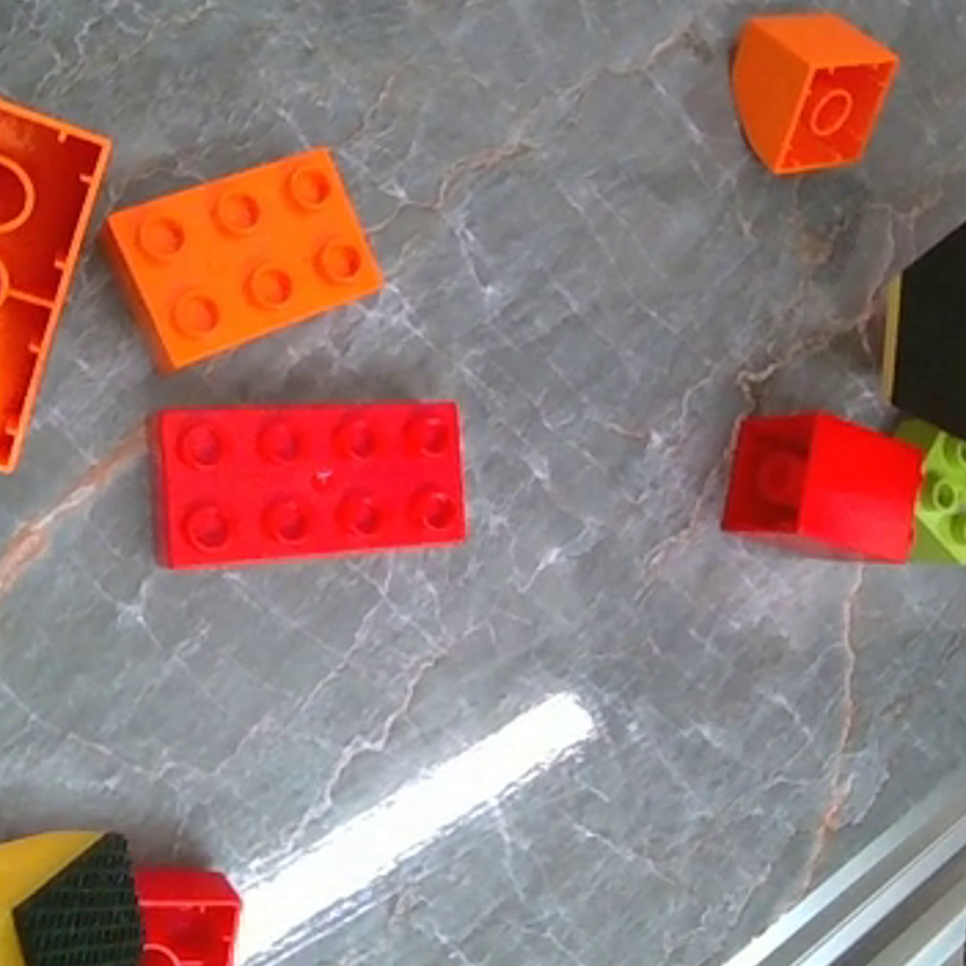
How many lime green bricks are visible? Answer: There is one lime green brick, partly in view.
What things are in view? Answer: Orange, red and lime toy bricks, black and yellow gripper parts, a marbled grey surface, metal rails
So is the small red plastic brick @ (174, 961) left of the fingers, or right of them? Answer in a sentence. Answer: Measured against the claw, the small red plastic brick @ (174, 961) lies left.
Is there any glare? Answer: Yes, a bright white streak of light reflects off the surface near the bottom.
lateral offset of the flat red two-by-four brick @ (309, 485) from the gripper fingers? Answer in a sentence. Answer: Compared with the fingertips, the flat red two-by-four brick @ (309, 485) sits off to the side by 5.1 cm left.
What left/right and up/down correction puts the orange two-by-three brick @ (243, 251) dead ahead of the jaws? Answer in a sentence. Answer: For a straight-on approach to the orange two-by-three brick @ (243, 251), shift the end effector 6.3 cm left and 1.9 cm up.
